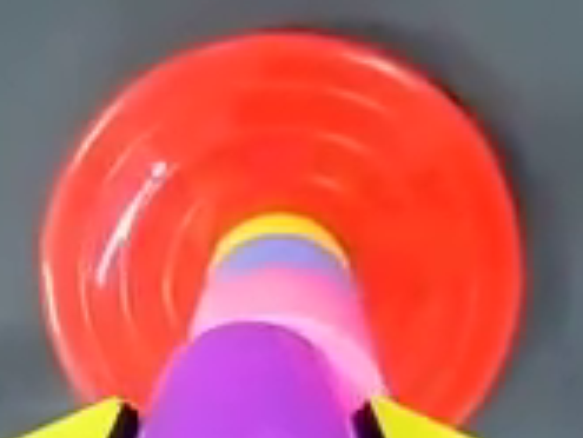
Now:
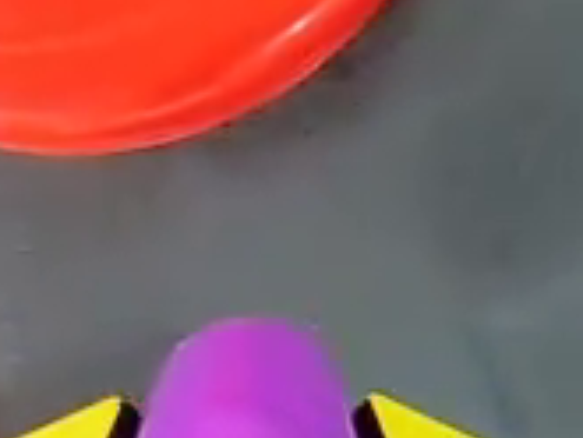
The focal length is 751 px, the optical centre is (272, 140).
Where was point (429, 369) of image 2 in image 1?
out of view
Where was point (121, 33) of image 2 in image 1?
out of view
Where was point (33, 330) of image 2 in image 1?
out of view
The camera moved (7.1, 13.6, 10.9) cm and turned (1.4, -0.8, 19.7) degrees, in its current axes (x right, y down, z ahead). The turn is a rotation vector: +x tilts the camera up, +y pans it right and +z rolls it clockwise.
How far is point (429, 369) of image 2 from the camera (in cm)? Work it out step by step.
In image 1: out of view, so can't triangulate
Estimated depth ≈ 15.2 cm
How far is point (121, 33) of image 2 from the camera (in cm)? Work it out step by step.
In image 1: out of view, so can't triangulate
Estimated depth ≈ 13.4 cm
